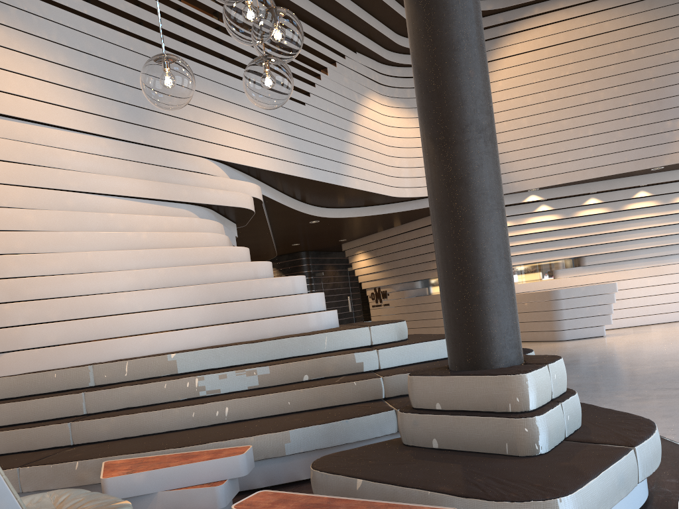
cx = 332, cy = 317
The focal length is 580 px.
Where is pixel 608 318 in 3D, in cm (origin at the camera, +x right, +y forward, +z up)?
(476, 1009, -1)

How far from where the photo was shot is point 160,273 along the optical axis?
4.92m

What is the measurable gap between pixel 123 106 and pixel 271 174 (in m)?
2.38

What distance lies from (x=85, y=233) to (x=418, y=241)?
29.0ft

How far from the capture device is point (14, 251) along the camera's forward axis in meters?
4.39

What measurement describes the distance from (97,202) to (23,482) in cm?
250

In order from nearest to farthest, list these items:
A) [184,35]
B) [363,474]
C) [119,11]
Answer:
[363,474] < [119,11] < [184,35]

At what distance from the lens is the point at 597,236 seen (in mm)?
10861

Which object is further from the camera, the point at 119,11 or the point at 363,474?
the point at 119,11

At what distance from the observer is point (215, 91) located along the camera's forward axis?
21.5 feet

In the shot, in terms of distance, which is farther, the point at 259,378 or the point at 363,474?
the point at 259,378

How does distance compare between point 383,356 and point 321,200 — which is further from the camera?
point 321,200

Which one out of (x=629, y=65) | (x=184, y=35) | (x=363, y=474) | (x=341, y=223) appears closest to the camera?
(x=363, y=474)

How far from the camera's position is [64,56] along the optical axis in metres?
4.96

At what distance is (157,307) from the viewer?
479cm

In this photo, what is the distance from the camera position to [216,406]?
414 centimetres

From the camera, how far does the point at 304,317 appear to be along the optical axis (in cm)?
512

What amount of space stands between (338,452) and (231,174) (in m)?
4.61

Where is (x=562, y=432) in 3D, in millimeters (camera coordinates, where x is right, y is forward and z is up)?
(1060, 2694, -529)

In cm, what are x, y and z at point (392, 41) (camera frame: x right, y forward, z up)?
(100, 984, 465)

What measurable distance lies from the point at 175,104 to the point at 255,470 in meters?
2.52

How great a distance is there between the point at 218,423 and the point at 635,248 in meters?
9.53

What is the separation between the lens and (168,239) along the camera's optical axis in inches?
211
